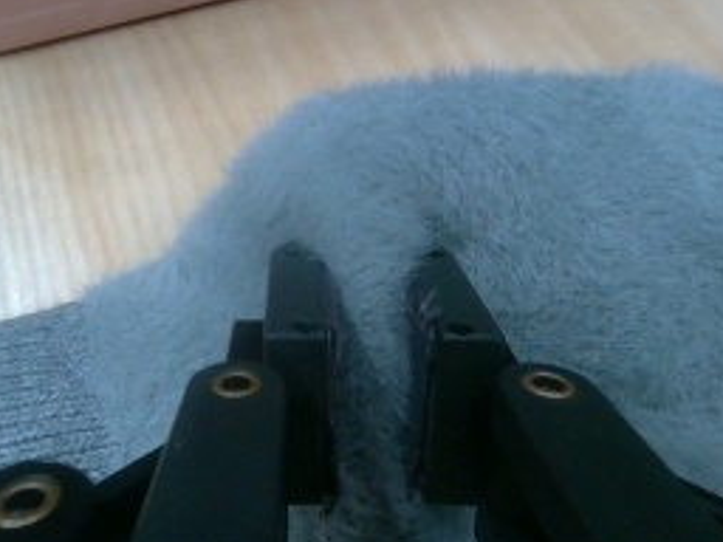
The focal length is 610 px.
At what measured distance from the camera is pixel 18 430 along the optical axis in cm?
9.7

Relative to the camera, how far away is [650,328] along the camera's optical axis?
9.5 centimetres

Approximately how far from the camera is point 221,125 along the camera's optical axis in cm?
19.6

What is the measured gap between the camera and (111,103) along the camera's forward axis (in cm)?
19.5

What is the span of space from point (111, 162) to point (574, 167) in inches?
5.59

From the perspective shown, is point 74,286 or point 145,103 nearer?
point 74,286

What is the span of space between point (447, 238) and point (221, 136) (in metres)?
0.122

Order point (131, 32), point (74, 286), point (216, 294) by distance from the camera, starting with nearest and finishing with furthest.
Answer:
point (216, 294), point (74, 286), point (131, 32)

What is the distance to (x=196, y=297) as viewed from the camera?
0.346 feet

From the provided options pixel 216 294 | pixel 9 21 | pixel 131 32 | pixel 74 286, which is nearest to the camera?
pixel 216 294

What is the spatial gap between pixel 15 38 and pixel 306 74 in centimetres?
10.1

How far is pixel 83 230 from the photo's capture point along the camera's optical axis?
0.565 feet

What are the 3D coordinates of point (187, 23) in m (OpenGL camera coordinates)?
(-0.063, 0.090, -0.216)

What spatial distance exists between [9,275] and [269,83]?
10.4cm

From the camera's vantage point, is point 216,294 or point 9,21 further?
point 9,21

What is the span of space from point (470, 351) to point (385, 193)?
32 millimetres

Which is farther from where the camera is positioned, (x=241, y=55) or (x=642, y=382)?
(x=241, y=55)

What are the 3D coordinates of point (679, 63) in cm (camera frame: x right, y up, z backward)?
(11.3, 7.5, -23.3)

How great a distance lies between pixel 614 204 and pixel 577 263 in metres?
0.011

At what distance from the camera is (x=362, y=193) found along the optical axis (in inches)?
3.74

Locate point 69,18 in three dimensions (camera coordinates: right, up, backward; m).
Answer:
(-0.100, 0.087, -0.199)

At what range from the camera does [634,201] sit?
0.319ft

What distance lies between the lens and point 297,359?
71 mm
